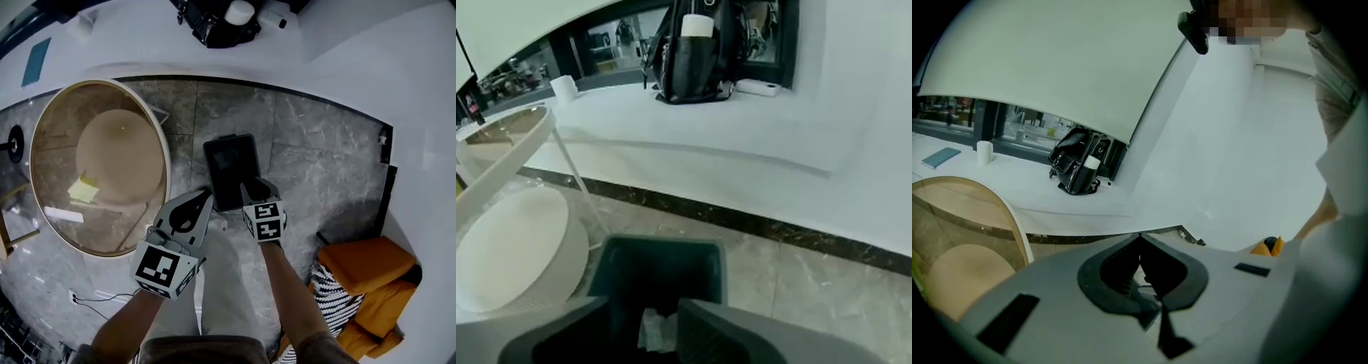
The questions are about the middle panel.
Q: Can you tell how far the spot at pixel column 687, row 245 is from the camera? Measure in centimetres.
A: approximately 27.2 centimetres
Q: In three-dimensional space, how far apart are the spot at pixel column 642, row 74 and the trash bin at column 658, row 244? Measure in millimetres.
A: approximately 682 millimetres
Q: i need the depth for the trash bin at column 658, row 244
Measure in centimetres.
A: approximately 27.6 centimetres
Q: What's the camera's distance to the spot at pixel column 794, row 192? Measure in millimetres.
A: approximately 470 millimetres
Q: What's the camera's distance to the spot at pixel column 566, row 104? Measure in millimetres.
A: approximately 646 millimetres
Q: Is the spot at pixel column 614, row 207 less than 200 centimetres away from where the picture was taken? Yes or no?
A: yes
